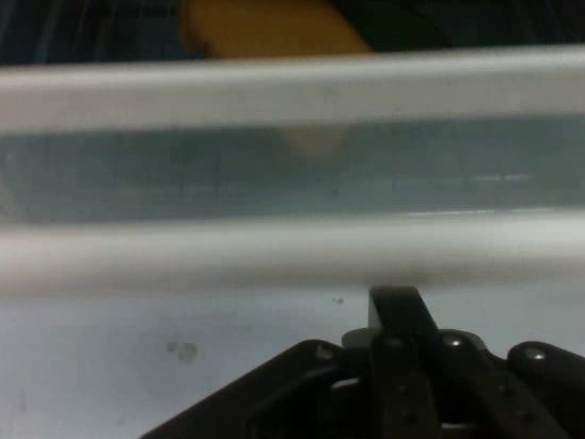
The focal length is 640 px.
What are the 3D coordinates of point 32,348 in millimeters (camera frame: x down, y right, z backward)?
(83, -167, -421)

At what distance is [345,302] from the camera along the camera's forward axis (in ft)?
1.414

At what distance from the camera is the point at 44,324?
430 mm

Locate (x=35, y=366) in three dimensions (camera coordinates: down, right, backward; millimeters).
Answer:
(93, -162, -413)

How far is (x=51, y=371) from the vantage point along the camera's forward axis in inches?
16.18

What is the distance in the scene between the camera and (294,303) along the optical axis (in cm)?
43.3

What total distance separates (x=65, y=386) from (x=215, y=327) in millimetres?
97

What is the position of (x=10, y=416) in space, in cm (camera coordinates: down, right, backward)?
(11.9, -17.0, -39.5)

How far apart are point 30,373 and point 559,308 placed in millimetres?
340

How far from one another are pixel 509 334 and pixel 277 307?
0.491 feet

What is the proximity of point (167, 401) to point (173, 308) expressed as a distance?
63mm

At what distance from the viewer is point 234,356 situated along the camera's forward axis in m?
0.413

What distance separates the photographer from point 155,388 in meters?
0.402

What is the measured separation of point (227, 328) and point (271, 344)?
0.031 m

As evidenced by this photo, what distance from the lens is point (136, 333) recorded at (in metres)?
0.423

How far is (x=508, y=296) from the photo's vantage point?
1.411 feet

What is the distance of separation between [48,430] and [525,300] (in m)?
0.308

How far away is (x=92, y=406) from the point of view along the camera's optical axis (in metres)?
0.397
